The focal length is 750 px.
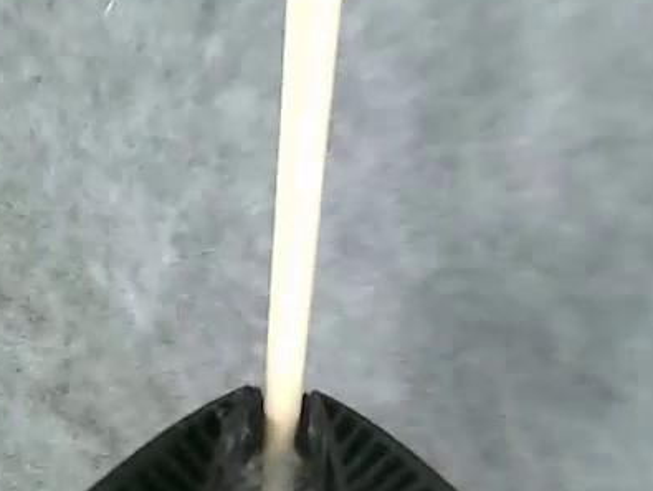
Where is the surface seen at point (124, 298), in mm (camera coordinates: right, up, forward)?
(-62, -16, 231)

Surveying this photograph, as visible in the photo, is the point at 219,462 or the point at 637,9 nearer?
the point at 219,462

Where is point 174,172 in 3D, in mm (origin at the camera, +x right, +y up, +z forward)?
(-46, 22, 228)

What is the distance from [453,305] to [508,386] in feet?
0.133

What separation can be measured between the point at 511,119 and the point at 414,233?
0.050 m

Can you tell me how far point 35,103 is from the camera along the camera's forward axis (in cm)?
21.4

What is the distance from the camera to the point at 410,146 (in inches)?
9.77

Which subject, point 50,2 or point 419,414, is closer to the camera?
point 50,2

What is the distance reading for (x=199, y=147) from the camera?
229 mm

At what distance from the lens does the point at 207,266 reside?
0.236 meters

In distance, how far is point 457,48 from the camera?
0.246 metres

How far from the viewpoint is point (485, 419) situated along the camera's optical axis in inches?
10.93

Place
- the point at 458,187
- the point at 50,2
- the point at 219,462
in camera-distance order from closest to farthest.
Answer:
the point at 219,462 < the point at 50,2 < the point at 458,187

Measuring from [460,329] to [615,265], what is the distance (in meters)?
0.065

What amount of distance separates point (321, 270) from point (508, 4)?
105 millimetres

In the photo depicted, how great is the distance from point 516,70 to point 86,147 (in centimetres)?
14.0

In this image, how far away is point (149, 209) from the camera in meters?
0.228

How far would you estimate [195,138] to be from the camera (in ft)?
0.748

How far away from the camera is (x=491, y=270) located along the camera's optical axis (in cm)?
26.6

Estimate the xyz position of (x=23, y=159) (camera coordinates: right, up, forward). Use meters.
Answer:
(-0.087, 0.025, 0.216)

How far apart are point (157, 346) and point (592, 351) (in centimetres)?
16.2

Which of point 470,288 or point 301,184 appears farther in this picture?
point 470,288

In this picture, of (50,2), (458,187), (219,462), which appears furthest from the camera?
(458,187)
